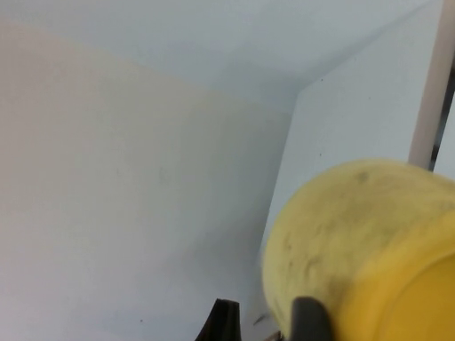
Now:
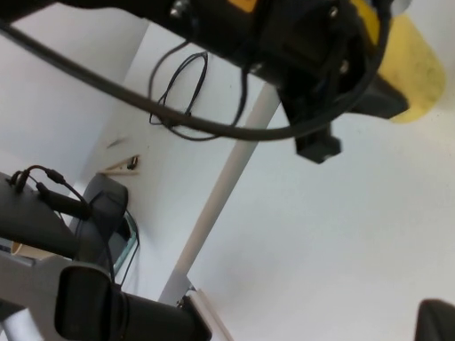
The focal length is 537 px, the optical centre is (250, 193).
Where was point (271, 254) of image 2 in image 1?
out of view
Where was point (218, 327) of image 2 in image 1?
out of view
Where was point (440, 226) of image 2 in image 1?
out of view
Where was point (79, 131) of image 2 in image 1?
hidden
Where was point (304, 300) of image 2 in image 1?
out of view
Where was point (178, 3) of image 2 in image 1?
moved
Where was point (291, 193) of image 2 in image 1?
out of view
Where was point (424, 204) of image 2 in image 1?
out of view
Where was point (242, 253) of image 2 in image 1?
out of view
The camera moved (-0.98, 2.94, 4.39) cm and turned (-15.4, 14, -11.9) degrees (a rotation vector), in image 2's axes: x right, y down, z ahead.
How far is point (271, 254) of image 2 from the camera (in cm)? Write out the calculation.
In image 1: out of view, so can't triangulate
Depth ≈ 54.8 cm
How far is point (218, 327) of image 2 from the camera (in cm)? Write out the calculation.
In image 1: out of view, so can't triangulate
Depth ≈ 57.1 cm
